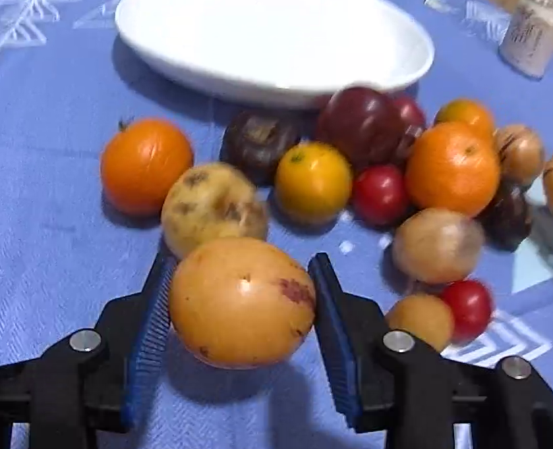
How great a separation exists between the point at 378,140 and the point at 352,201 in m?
0.04

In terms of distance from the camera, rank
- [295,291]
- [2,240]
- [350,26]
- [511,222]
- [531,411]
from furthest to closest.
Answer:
[350,26], [511,222], [2,240], [295,291], [531,411]

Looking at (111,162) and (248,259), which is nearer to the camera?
(248,259)

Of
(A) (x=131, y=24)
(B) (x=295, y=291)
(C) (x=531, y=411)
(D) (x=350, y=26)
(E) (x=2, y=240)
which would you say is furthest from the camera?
(D) (x=350, y=26)

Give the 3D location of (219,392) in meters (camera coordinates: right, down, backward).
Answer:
(-0.020, 0.064, -0.142)

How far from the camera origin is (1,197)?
6.96 inches

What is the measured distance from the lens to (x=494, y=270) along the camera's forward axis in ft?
0.65

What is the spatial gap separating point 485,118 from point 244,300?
0.578 feet

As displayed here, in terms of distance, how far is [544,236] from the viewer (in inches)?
8.67

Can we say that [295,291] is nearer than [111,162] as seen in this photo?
Yes

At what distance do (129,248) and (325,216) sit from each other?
9.1 centimetres

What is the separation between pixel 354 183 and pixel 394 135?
0.102ft

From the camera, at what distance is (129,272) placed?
168 mm

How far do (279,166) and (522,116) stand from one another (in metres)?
0.27

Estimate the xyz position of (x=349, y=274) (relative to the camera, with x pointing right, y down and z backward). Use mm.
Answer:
(34, 24, -187)

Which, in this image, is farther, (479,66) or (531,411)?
(479,66)

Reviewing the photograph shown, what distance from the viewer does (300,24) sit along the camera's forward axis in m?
0.34

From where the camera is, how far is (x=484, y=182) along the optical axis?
0.17 meters

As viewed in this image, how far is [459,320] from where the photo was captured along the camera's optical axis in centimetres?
15.7

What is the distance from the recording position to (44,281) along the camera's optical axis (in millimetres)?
155

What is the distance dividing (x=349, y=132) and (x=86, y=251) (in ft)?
0.43

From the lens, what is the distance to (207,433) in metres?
0.13

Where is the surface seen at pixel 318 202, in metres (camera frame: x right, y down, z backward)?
(0.018, -0.010, -0.180)
